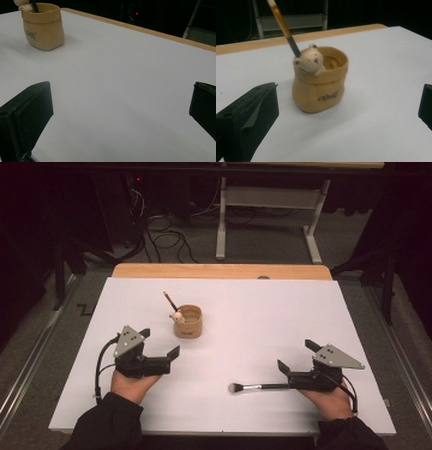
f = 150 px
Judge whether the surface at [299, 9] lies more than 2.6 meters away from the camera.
No.
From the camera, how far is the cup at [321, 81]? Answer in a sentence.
I'd say 0.190 meters.
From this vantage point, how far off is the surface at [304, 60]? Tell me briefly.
0.166 meters or so.
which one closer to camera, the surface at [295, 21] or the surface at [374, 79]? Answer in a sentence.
Pretty sure it's the surface at [374, 79].
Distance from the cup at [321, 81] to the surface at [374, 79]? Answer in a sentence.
That's roughly 0.159 meters.
